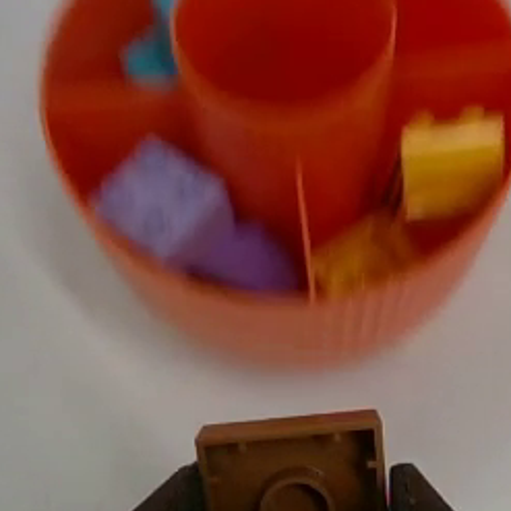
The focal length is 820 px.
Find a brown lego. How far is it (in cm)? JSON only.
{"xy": [296, 485], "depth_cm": 14.4}
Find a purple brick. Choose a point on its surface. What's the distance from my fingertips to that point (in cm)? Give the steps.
Where the fingertips would meet: at (302, 484), depth ≈ 14.9 cm
Purple brick: at (164, 201), depth ≈ 25.1 cm
Ahead = object depth - fingertip depth = 25.1 - 14.9 = 10.2 cm
Right of the fingertips ≈ -4.6 cm
Down from the fingertips ≈ -7.3 cm
Total distance = sqrt(ahead^2 + right^2 + down^2) = sqrt(10.2^2 + (-4.6)^2 + (-7.3)^2) = 13.4 cm
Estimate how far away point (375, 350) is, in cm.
32.0
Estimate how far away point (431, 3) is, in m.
0.278
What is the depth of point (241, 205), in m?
0.263
